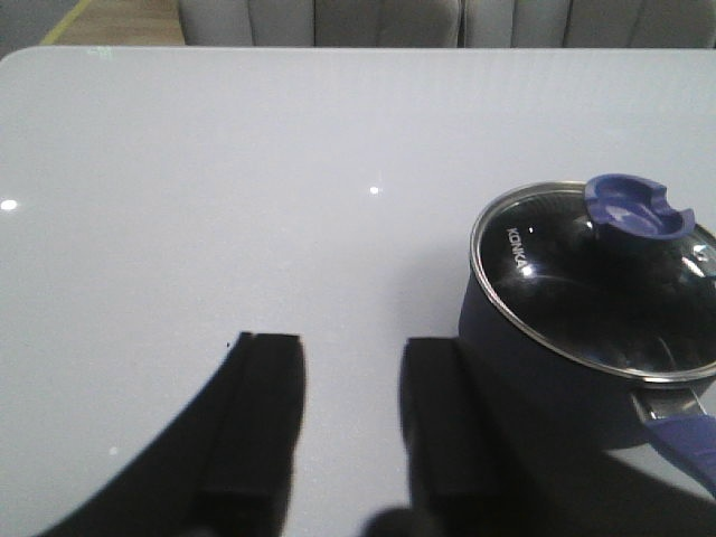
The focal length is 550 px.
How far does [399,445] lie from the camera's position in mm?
351

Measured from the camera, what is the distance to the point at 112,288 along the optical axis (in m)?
0.440

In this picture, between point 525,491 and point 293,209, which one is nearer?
point 525,491

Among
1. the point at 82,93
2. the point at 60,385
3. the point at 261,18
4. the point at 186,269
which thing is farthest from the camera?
the point at 261,18

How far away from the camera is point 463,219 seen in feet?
1.703

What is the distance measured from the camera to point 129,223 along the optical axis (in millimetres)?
497

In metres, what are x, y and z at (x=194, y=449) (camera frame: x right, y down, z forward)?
(-0.025, 0.031, 0.085)

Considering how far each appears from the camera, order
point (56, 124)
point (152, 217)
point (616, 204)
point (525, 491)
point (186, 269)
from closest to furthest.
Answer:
point (525, 491) → point (616, 204) → point (186, 269) → point (152, 217) → point (56, 124)

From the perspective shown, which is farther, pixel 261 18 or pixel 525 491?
pixel 261 18

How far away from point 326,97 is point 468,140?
0.187 metres

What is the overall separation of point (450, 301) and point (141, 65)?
0.540 meters

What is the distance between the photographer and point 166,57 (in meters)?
0.751

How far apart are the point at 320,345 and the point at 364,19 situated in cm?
76.9

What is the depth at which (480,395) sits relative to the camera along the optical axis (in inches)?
3.87

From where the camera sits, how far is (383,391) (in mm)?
380

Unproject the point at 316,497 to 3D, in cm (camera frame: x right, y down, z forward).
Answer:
(-2.5, 14.8, 32.6)

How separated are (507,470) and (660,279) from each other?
29.2 centimetres

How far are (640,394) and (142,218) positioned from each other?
16.39 inches

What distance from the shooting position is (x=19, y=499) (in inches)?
12.57

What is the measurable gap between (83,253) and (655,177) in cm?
56.1

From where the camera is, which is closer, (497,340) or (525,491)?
(525,491)

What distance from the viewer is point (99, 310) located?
1.390ft

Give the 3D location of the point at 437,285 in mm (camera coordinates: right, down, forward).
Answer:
(65, 33, 453)
